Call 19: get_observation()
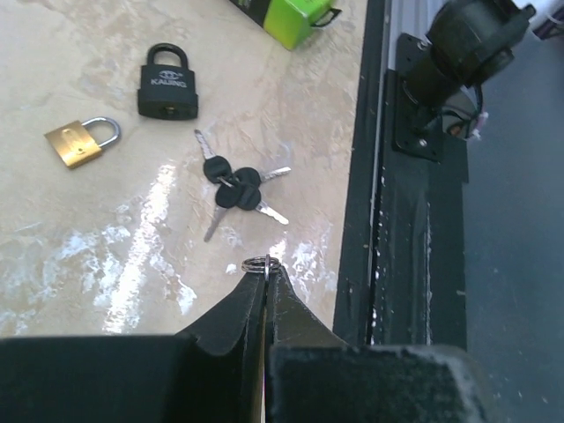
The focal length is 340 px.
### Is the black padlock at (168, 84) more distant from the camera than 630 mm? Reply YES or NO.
NO

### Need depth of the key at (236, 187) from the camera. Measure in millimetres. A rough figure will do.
The distance between the lens and the key at (236, 187) is 332 mm.

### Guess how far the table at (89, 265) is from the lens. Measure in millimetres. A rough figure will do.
Measured from the camera, the table at (89, 265) is 283 mm away.

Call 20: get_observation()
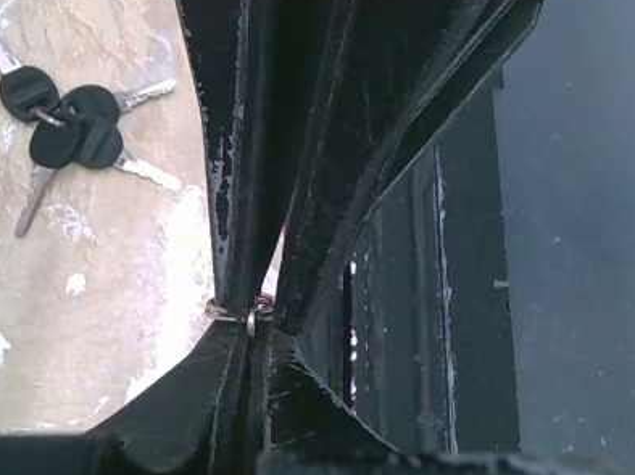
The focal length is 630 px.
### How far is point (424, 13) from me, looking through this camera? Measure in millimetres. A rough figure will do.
Looking through the camera, point (424, 13) is about 72 mm away.

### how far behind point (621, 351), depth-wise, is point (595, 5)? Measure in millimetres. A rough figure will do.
Point (595, 5) is more remote from the camera than point (621, 351) by 97 mm.

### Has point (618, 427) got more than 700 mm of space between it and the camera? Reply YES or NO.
NO

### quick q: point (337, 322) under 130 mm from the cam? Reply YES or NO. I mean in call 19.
NO

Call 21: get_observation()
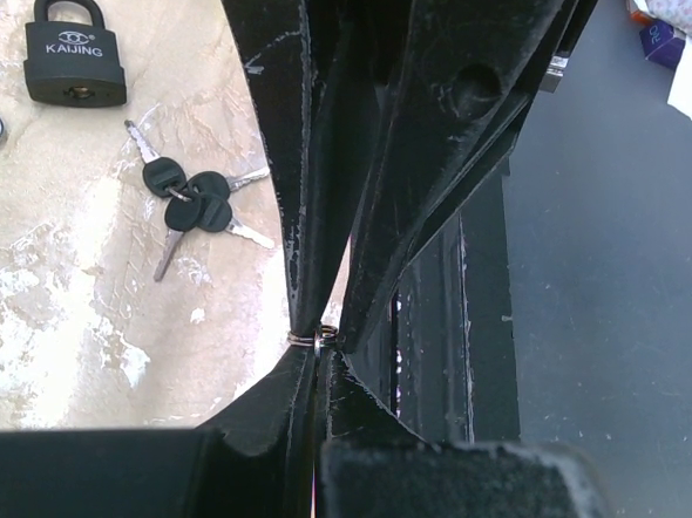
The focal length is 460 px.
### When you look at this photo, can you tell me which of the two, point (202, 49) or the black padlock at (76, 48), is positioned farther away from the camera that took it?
Given point (202, 49) and the black padlock at (76, 48), the farther one from the lens is point (202, 49).

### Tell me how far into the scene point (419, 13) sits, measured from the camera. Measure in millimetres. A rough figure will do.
Point (419, 13) sits 68 mm from the camera.

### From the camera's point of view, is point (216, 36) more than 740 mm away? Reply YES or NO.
NO

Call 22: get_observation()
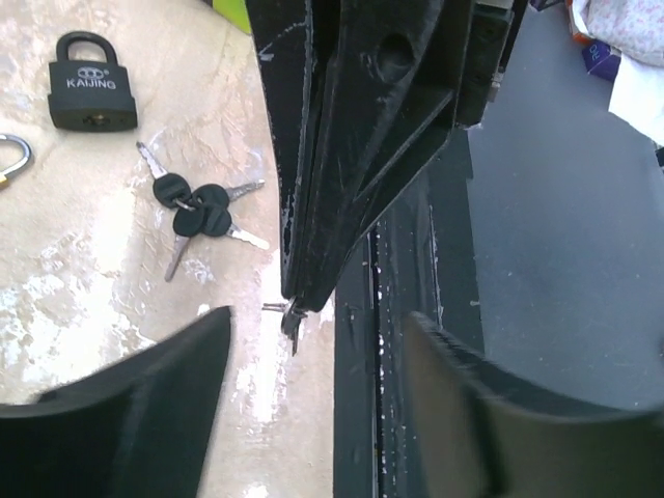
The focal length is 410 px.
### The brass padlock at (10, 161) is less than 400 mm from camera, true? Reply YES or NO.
YES

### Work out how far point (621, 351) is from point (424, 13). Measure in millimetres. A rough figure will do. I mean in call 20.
Measured in 3D, the distance from point (621, 351) to point (424, 13) is 425 mm.

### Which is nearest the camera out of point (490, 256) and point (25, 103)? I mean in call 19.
For point (490, 256) versus point (25, 103), closer to the camera is point (25, 103).

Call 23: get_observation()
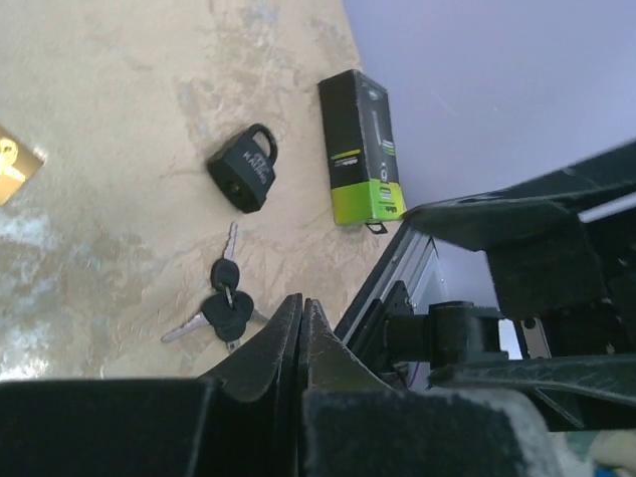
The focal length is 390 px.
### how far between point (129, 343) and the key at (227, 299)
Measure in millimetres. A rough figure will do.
A string stretched from point (129, 343) to the key at (227, 299) would measure 81 mm.

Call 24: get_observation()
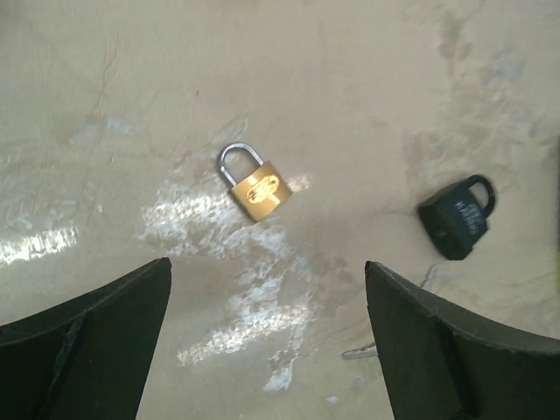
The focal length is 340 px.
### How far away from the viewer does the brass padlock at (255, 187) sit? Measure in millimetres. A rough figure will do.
The brass padlock at (255, 187) has a depth from the camera of 247 mm.

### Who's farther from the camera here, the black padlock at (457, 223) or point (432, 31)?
Between the black padlock at (457, 223) and point (432, 31), the object deeper in the scene is point (432, 31).

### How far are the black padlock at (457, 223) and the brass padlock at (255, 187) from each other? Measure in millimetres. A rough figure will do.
distance from the black padlock at (457, 223) to the brass padlock at (255, 187) is roughly 173 mm

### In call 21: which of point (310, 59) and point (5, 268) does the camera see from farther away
Given point (310, 59) and point (5, 268), the farther one from the lens is point (5, 268).

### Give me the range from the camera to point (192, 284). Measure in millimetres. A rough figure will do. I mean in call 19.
From the lens, point (192, 284) is about 304 mm away.

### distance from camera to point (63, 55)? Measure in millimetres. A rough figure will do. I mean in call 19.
The camera sees point (63, 55) at a depth of 336 mm.

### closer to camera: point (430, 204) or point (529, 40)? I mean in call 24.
Between point (529, 40) and point (430, 204), the nearer to the camera turns out to be point (430, 204).

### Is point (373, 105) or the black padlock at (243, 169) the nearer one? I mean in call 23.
Weighing point (373, 105) against the black padlock at (243, 169) for camera distance, the nearer is the black padlock at (243, 169).

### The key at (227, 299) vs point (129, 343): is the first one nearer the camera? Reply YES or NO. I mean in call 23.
NO

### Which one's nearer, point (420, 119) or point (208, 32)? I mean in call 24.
Of the two, point (420, 119) and point (208, 32), the one nearest the camera is point (208, 32).

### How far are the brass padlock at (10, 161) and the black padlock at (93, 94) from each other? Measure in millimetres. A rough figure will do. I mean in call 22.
A straight line from the brass padlock at (10, 161) to the black padlock at (93, 94) would be 75 mm long.

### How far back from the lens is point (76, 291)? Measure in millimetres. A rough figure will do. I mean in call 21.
Point (76, 291) appears at a camera distance of 276 mm.

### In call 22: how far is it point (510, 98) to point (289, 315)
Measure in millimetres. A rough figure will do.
Point (510, 98) and point (289, 315) sit about 525 mm from each other.

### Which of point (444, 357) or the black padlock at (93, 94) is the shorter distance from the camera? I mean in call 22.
Between point (444, 357) and the black padlock at (93, 94), the lens is nearest to point (444, 357).

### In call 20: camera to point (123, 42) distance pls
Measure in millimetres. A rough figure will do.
Measured from the camera, point (123, 42) is 340 mm away.

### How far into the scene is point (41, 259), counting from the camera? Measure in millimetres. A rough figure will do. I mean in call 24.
Measured from the camera, point (41, 259) is 207 mm away.

